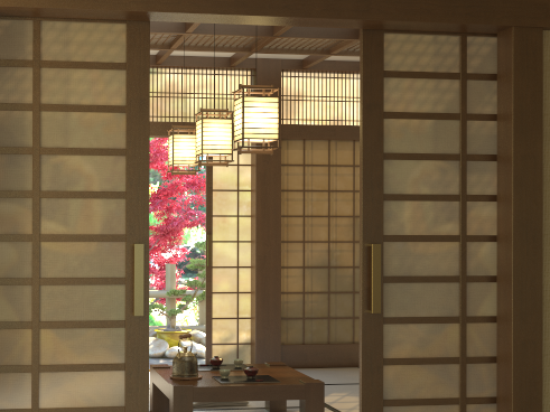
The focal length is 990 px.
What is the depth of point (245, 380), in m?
6.617
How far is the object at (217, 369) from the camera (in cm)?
717.4
